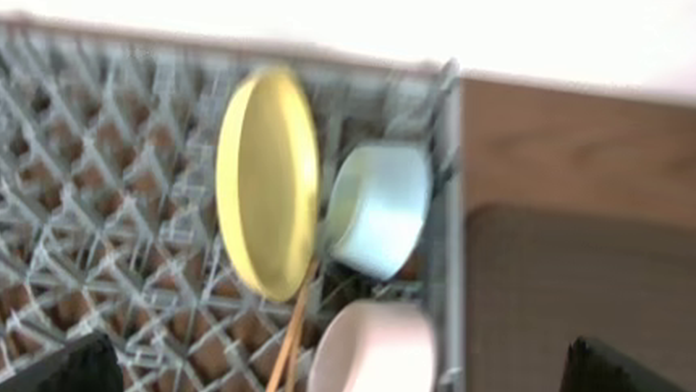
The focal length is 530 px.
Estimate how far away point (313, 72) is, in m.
0.597
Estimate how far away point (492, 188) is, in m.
0.564
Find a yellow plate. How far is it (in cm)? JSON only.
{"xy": [269, 182], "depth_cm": 43.4}
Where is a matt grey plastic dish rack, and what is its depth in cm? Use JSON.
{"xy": [23, 211], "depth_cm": 50.2}
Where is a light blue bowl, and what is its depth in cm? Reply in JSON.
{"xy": [377, 204], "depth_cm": 40.2}
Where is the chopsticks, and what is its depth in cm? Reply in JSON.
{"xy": [277, 371], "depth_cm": 43.6}
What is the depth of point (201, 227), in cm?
50.7
